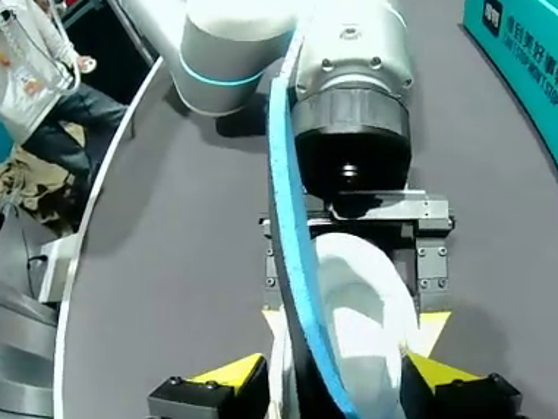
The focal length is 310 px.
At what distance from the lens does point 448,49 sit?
1.200 feet

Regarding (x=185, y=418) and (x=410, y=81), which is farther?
(x=410, y=81)

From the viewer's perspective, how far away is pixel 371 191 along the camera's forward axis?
7.46 inches

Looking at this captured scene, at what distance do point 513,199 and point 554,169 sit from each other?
0.07 metres

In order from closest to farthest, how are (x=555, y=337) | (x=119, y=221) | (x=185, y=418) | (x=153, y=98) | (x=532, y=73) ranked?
(x=185, y=418), (x=555, y=337), (x=532, y=73), (x=119, y=221), (x=153, y=98)

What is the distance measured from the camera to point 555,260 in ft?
0.60

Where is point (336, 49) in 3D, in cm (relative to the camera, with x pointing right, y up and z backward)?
(3.7, 11.8, -20.3)

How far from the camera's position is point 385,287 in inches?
5.46

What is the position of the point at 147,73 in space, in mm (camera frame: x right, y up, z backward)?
(-883, 889, -1769)

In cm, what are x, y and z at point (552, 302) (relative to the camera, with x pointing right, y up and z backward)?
(21.7, -6.9, -16.8)

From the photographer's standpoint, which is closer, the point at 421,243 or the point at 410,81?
the point at 421,243

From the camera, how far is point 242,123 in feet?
1.30

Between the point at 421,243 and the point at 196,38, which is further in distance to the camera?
the point at 196,38

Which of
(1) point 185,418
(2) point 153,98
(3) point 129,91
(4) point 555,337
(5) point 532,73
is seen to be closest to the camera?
(1) point 185,418

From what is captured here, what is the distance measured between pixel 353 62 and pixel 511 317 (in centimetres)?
22.7

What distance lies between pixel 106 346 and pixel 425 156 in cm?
40.7

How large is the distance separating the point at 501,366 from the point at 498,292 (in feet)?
0.20

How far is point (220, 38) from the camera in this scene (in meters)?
0.23

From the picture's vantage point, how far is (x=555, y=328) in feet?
0.52

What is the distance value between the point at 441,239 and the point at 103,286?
37.7cm

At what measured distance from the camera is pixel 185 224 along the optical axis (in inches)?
13.33

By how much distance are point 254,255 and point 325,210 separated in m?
0.11

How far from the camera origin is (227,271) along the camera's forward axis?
288 millimetres
